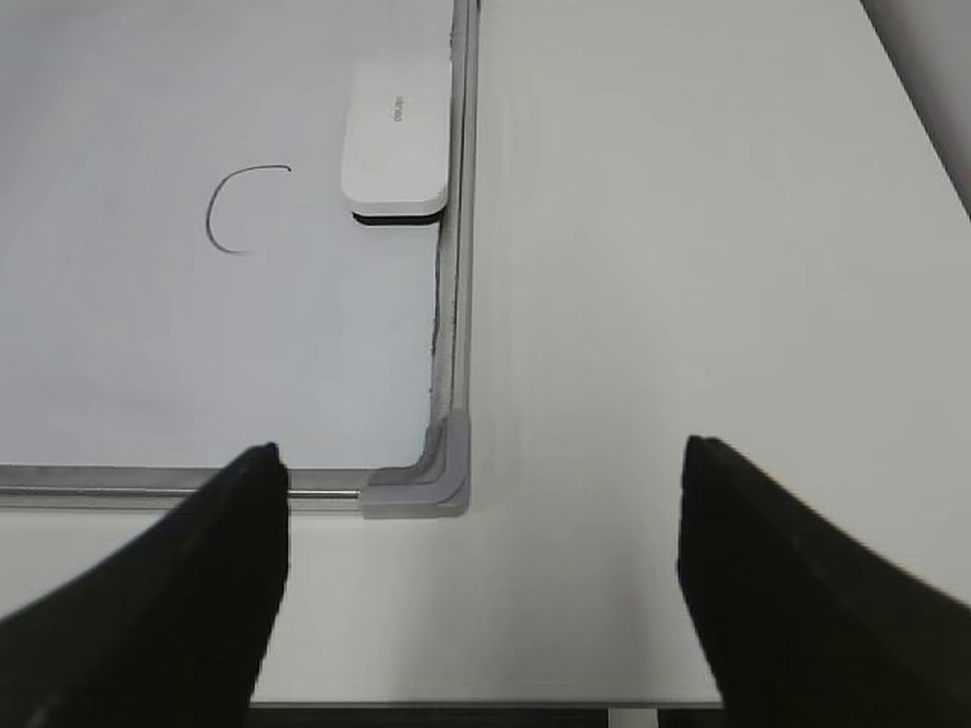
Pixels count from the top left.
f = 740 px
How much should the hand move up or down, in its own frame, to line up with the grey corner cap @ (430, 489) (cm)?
Down 12.2 cm.
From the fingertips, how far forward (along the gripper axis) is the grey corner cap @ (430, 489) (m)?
0.169 m.
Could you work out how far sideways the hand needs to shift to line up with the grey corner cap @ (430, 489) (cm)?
Left 2.0 cm.
